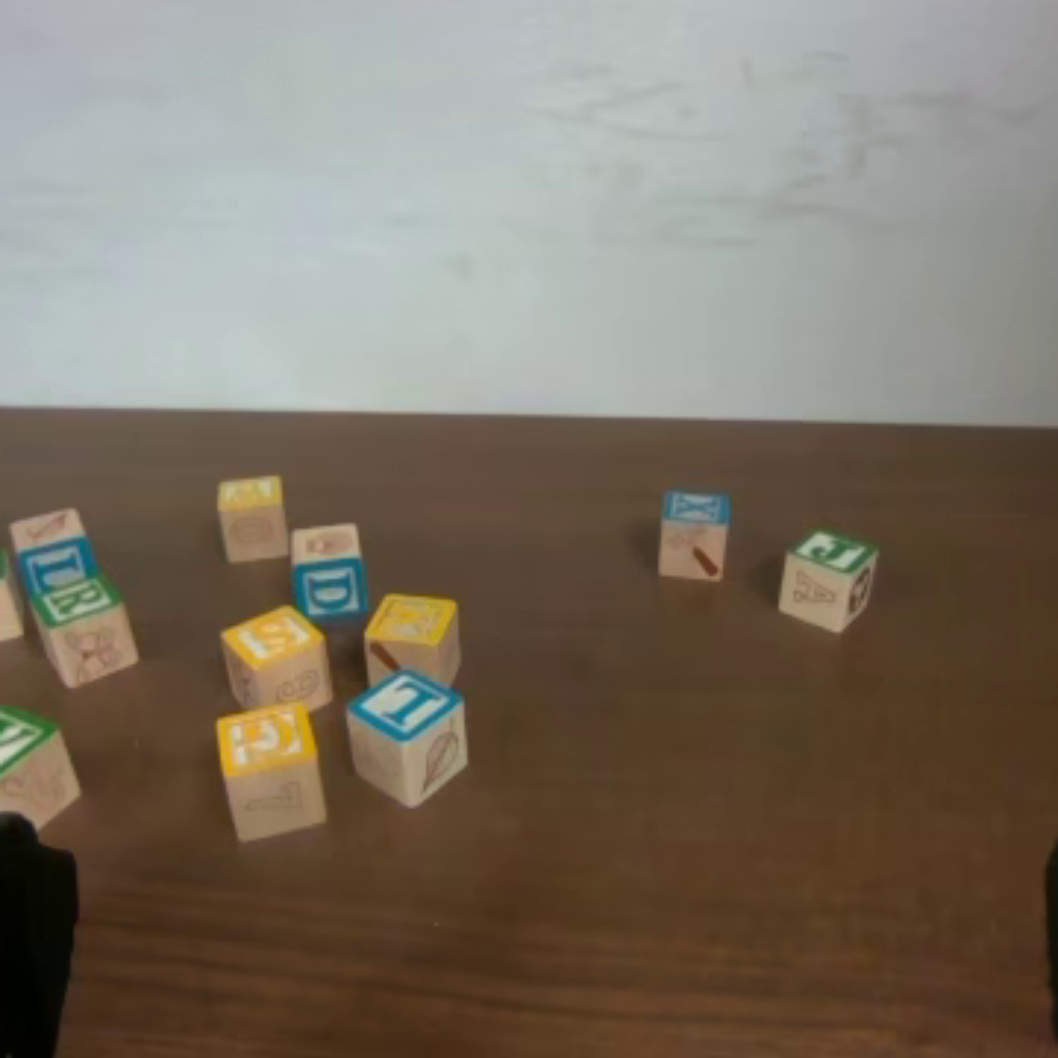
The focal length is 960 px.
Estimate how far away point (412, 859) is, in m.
0.313
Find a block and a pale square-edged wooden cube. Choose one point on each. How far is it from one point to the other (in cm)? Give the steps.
Block: at (407, 718), depth ≈ 32.7 cm
Pale square-edged wooden cube: at (268, 747), depth ≈ 31.5 cm
Difference in the image plane ≈ 4.5 cm
Depth difference = 32.7 - 31.5 = 1.2 cm
Distance = √(difference in the image plane² + depth difference²) = √(4.5² + 1.2²) = 4.7 cm
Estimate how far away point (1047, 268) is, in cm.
55.6
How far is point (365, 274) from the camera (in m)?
0.594
